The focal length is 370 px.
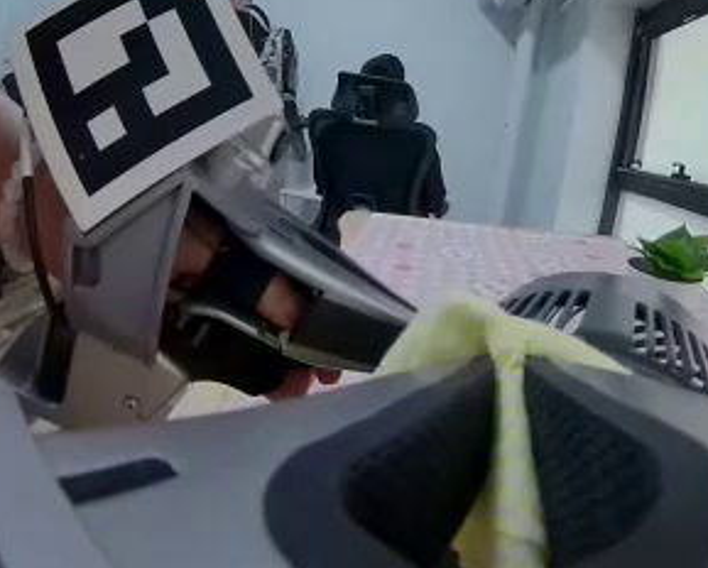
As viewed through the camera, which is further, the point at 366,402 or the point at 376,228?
the point at 376,228

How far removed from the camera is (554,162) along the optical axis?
174.5 cm

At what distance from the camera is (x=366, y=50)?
2.556m

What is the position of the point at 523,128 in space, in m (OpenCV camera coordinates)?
(1.080, -1.023, 2.133)

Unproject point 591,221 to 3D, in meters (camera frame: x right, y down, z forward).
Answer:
(1.223, -0.285, 1.654)

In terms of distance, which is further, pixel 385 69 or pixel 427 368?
pixel 385 69

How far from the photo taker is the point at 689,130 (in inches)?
37.28

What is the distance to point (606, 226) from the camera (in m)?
1.632

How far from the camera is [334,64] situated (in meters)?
2.666

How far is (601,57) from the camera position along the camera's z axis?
4.254 feet

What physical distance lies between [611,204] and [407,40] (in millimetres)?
1976

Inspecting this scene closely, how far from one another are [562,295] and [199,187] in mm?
134

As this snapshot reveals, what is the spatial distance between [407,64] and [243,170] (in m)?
2.892

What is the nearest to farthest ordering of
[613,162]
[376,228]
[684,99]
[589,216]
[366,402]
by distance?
[366,402]
[376,228]
[684,99]
[613,162]
[589,216]

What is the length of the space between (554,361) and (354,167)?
1.519m

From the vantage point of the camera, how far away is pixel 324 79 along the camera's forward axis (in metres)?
2.732

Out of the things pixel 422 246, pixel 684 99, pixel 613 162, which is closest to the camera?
pixel 422 246

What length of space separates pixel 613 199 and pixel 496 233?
121.3 cm

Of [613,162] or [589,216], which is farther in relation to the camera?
[589,216]

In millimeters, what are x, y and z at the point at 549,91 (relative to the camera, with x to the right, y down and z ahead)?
(1175, -1201, 1882)

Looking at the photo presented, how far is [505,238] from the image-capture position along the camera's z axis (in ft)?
2.758

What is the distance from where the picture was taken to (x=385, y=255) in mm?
698

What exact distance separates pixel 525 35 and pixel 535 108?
53.2 cm
